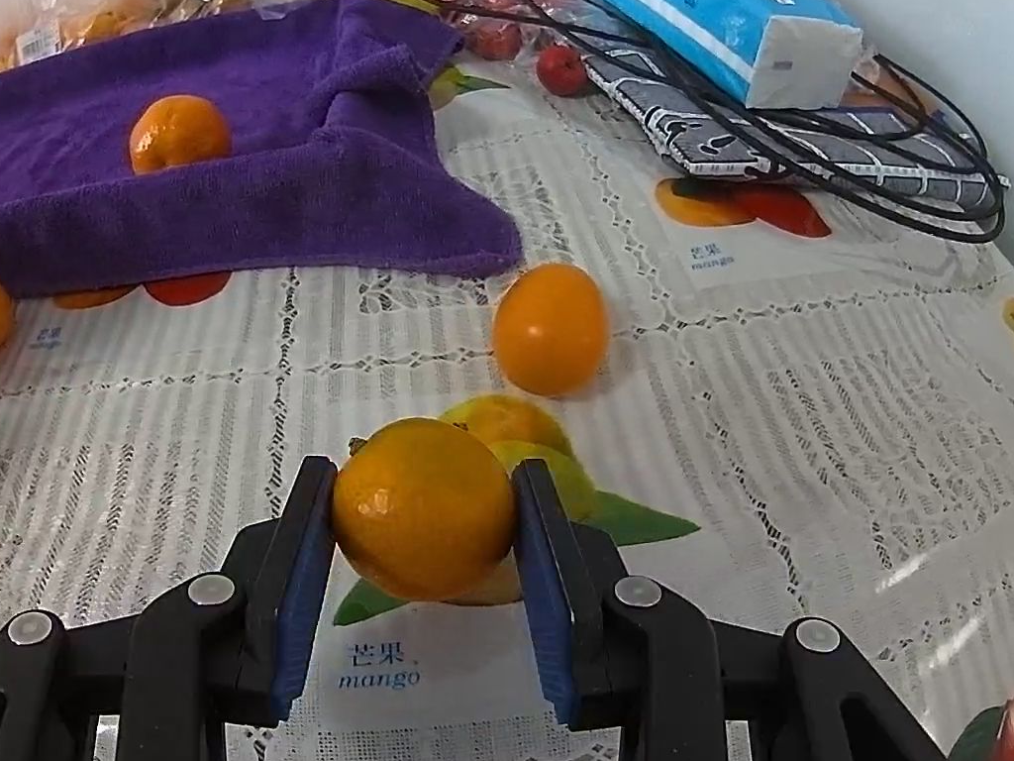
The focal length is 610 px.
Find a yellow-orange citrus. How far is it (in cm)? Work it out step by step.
Location: (426, 521)
Endpoints: (332, 513), (516, 509)
Span in the image = √((516 - 332)² + (513 - 509)²) = 184 px
Actual span ≈ 3.2 cm
Distance = focal length · actual span / span in the image = 610 · 3.2 / 184 = 10.6 cm
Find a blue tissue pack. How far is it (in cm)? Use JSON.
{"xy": [721, 9], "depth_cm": 24.9}
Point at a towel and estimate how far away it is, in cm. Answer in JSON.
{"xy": [281, 200], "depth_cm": 20.2}
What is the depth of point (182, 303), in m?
0.206
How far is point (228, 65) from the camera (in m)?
0.349
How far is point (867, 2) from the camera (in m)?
0.366
